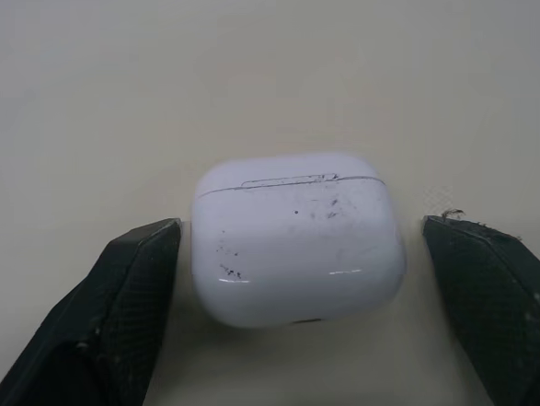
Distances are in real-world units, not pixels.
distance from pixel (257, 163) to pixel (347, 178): 2.3 centimeters.
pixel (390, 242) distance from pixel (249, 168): 3.8 centimeters.
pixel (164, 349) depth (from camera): 8.6 centimeters.
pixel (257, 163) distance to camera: 9.3 centimeters.
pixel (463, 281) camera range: 7.6 centimeters.
